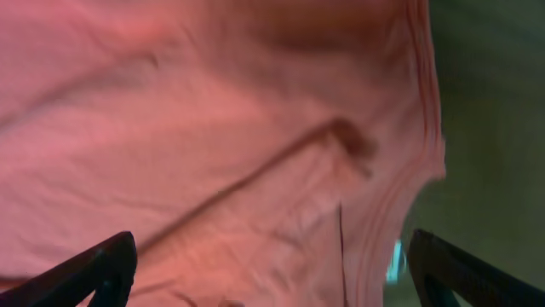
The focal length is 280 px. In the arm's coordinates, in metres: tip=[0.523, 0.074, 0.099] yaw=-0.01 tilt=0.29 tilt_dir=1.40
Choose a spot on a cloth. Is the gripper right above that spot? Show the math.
Cloth: pixel (220, 124)
Going straight down, the gripper lands at: (263, 179)
Error right in the image ≈ -0.030 m
Error up in the image ≈ 0.040 m
Image right, in the arm's axes = (cos(yaw), sin(yaw)) = (cos(-0.01), sin(-0.01)) = (1.000, -0.010)
Image up, in the arm's axes = (-sin(yaw), cos(yaw)) = (0.010, 1.000)
Move = error right × image right + error up × image up = -0.030 × (1.000, -0.010) + 0.040 × (0.010, 1.000) = (-0.030, 0.040) m
Goal = tip + move = (0.523, 0.074) + (-0.030, 0.040) = (0.493, 0.114) m
Distance to move = √((-0.030)² + 0.040²) = 0.050 m
Lined up (within 0.02 m)? 0.050 ≥ 0.02, so no
